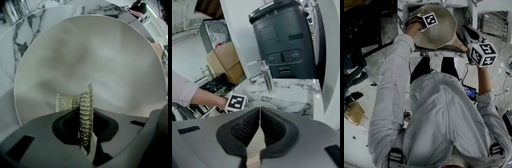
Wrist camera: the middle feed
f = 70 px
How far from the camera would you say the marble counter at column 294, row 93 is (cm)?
About 29.1 centimeters.
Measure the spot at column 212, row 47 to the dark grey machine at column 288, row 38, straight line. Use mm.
About 1471 millimeters.
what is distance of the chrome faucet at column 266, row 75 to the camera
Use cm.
About 30.3 centimeters.
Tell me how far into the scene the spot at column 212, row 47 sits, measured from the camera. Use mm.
About 1203 millimeters.
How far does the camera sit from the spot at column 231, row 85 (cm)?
About 92.2 centimeters.
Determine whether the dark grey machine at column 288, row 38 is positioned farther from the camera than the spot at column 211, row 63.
Nope.
